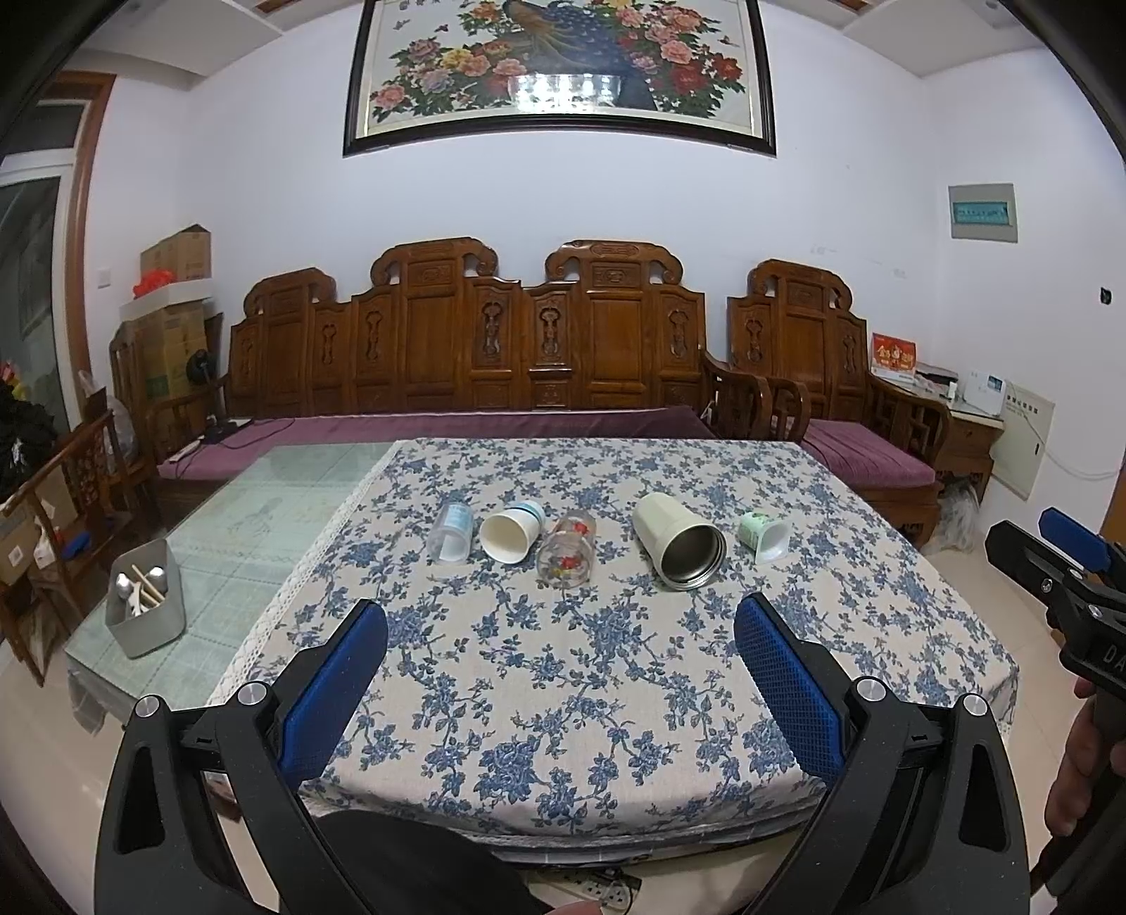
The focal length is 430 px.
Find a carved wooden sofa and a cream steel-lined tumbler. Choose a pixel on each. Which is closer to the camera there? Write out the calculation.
Carved wooden sofa: at (492, 351), depth ≈ 157.8 cm
Cream steel-lined tumbler: at (679, 540), depth ≈ 52.3 cm
Compare the depths: 52.3 < 157.8
Answer: cream steel-lined tumbler
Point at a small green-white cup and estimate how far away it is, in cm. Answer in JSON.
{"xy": [764, 534], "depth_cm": 54.5}
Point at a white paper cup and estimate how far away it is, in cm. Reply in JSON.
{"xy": [509, 532], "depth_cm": 55.5}
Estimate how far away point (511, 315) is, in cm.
154.8
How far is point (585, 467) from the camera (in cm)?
84.3
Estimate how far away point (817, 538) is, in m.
0.606
